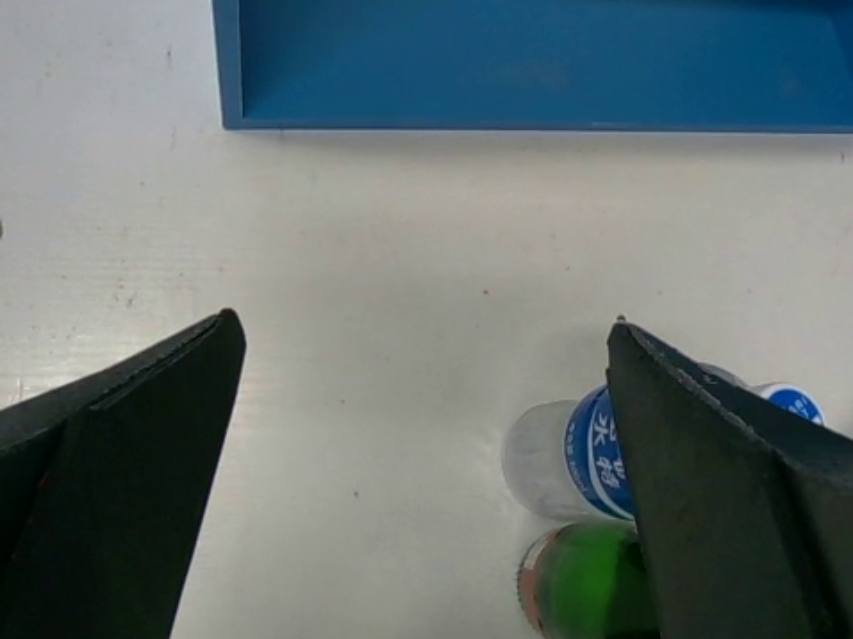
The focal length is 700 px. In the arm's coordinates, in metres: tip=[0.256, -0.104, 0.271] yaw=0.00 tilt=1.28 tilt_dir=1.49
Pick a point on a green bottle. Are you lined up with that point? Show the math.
Green bottle: at (582, 579)
Spot straight below the gripper: (310, 454)
Gap right in the image ~ 0.121 m
Gap up in the image ~ -0.058 m
Image right, in the arm's axes = (cos(yaw), sin(yaw)) = (cos(0.00), sin(0.00)) = (1.000, 0.000)
Image up, in the arm's axes = (-sin(yaw), cos(yaw)) = (0.000, 1.000)
Move = gap right * image right + gap up * image up = 0.121 * (1.000, 0.000) + (-0.058) * (0.000, 1.000) = (0.121, -0.058) m
New position = tip + move = (0.256, -0.104) + (0.121, -0.058) = (0.377, -0.162) m
Length of the move = sqrt(0.121**2 + (-0.058)**2) = 0.134 m
Lined up (within 0.02 m)? 0.134 >= 0.02, so no
